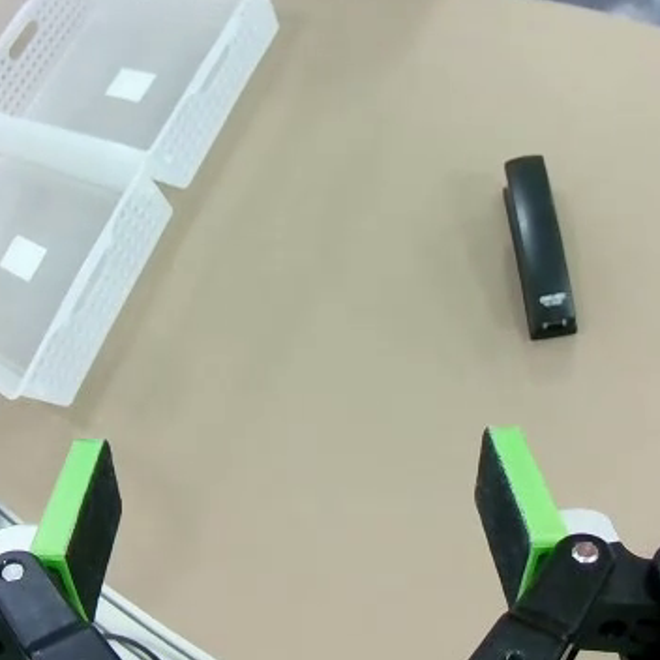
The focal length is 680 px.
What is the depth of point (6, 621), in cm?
8.5
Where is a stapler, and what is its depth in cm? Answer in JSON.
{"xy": [542, 250], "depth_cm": 41.8}
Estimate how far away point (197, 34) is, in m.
0.673
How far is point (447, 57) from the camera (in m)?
0.560
